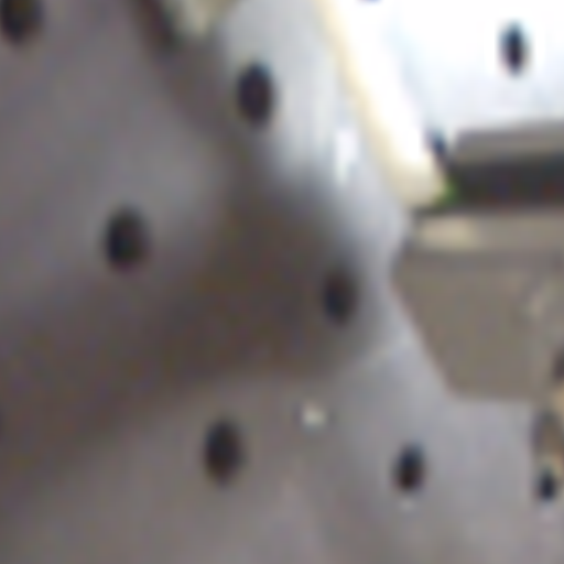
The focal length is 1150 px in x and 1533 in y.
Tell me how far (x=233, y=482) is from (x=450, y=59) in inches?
2.36

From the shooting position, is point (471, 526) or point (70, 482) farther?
point (471, 526)

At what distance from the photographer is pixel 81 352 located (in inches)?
5.13

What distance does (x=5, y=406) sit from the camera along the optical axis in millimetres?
124

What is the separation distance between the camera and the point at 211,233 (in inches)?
5.59

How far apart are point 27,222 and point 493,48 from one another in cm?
8.3

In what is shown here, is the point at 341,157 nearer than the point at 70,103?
No

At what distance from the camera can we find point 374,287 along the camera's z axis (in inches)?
6.31

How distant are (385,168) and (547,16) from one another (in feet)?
0.18

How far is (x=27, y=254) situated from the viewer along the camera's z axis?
126mm

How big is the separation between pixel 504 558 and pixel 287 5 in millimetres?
78

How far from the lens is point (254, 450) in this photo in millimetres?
147

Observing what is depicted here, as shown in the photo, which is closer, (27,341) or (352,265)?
(27,341)

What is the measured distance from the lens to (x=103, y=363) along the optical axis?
5.21 inches

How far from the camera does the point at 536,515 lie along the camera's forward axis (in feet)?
0.61

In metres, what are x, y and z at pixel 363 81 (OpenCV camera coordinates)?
(0.010, -0.019, 0.143)

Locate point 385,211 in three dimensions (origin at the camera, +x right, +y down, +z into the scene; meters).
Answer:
(0.015, -0.007, 0.161)

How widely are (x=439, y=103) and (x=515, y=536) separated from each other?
0.181 feet

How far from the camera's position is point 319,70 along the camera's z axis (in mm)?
153

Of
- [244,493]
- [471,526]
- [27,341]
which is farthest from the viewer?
[471,526]

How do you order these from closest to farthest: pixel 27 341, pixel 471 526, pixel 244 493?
pixel 27 341 → pixel 244 493 → pixel 471 526

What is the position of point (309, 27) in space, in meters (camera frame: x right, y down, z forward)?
(0.004, -0.026, 0.151)

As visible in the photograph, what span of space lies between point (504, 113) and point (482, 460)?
41 mm
